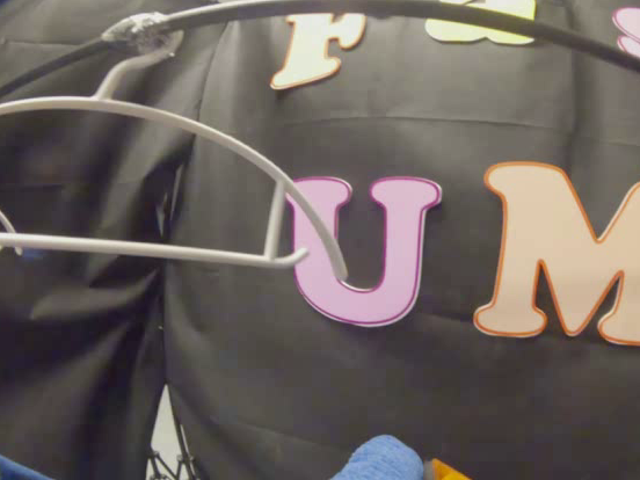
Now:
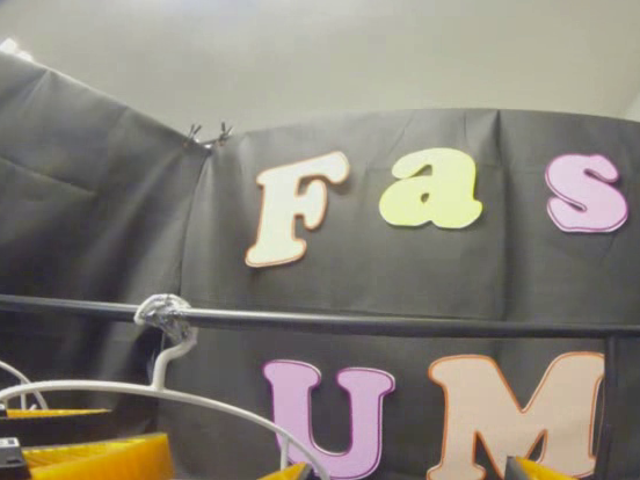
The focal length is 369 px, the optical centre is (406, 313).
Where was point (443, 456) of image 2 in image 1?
[497, 291]
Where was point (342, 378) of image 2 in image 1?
[377, 190]
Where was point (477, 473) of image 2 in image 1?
[536, 320]
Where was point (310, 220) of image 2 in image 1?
[345, 41]
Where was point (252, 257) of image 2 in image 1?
[278, 81]
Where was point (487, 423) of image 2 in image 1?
[553, 252]
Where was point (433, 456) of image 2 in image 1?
[483, 293]
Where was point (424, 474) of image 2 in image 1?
[472, 317]
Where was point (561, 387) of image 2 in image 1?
out of view
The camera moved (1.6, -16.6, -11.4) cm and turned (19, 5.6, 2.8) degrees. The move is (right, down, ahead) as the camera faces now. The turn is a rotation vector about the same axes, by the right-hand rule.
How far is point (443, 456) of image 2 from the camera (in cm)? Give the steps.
Same point in image 1: (497, 291)
Lens distortion: too large to triangulate
Estimated depth ≈ 66.1 cm
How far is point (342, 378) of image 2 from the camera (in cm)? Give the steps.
Same point in image 1: (377, 190)
Lens distortion: too large to triangulate
Estimated depth ≈ 71.7 cm
